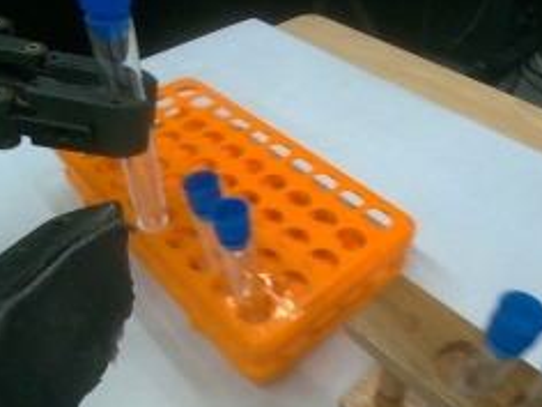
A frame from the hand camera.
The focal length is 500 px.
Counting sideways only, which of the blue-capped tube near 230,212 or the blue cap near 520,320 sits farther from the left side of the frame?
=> The blue cap.
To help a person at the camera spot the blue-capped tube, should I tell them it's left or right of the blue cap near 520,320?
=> Left.
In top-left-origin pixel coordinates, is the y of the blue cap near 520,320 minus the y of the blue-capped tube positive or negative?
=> Positive.
